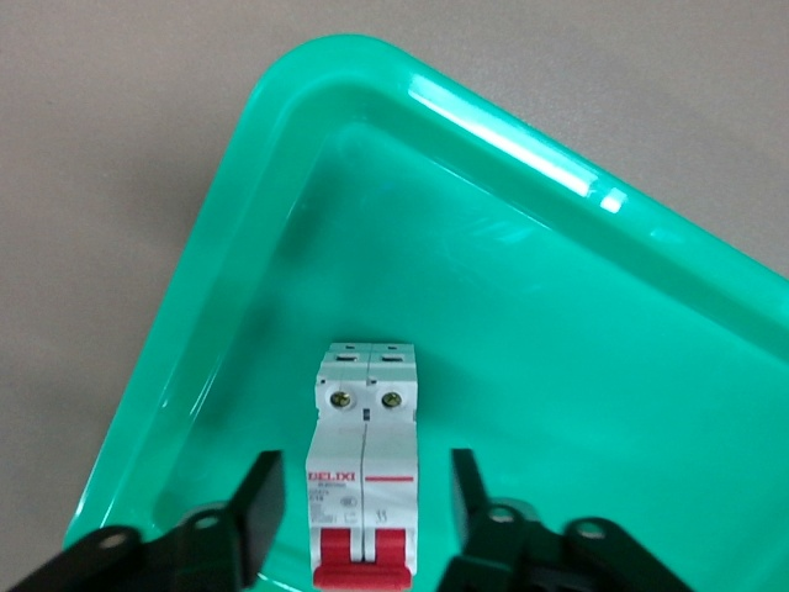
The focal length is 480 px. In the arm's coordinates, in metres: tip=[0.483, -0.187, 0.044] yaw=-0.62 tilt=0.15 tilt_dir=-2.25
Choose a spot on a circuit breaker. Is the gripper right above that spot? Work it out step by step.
Circuit breaker: at (363, 468)
Spot straight below the gripper: (366, 471)
Offset right in the picture: about 0.001 m
Offset up in the picture: about 0.016 m
Picture right, in the arm's axes = (cos(yaw), sin(yaw)) = (cos(-0.62), sin(-0.62)) = (0.814, -0.581)
Picture up, in the arm's axes = (-sin(yaw), cos(yaw)) = (0.581, 0.814)
Move = offset right * picture right + offset up * picture up = 0.001 * (0.814, -0.581) + 0.016 * (0.581, 0.814) = (0.010, 0.012) m
Goal = tip + move = (0.483, -0.187) + (0.010, 0.012) = (0.493, -0.175) m
Distance to move = sqrt(0.010^2 + 0.012^2) = 0.016 m
Lined up (within 0.02 m)? 0.016 < 0.02, so yes
